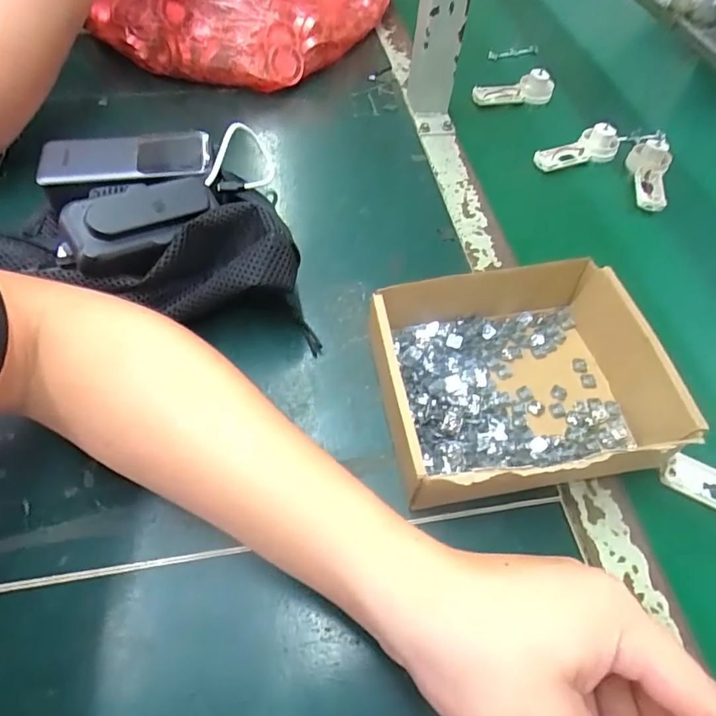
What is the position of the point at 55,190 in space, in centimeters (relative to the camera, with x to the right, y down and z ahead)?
(-22.9, -12.7, 37.8)

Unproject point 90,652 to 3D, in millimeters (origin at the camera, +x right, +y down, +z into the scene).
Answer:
(-135, 149, 252)

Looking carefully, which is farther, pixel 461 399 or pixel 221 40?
pixel 221 40

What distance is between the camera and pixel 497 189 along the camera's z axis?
2.337ft

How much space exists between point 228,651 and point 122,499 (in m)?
0.109

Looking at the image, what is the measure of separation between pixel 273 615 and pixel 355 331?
0.195 meters

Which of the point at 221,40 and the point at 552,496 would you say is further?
the point at 221,40

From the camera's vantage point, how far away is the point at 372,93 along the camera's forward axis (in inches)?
21.69

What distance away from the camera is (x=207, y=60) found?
514mm

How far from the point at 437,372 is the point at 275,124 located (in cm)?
33.8

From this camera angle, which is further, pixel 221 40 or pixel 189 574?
pixel 221 40

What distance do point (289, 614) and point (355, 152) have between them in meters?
0.410

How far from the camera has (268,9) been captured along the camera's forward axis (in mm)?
515

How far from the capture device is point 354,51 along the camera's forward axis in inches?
24.28

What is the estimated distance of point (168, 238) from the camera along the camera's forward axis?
34.4cm

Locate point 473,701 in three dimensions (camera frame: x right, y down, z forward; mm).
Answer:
(44, 130, 188)

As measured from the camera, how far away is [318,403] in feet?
1.121

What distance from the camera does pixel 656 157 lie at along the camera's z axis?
19.82 inches

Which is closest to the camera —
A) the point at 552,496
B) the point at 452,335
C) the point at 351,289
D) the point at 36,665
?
the point at 36,665

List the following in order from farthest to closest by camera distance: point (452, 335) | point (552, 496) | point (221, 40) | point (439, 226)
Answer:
point (221, 40) > point (439, 226) > point (452, 335) > point (552, 496)

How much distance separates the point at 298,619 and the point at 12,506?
181 mm

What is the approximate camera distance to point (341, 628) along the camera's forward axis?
0.265m

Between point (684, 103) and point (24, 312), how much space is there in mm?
930
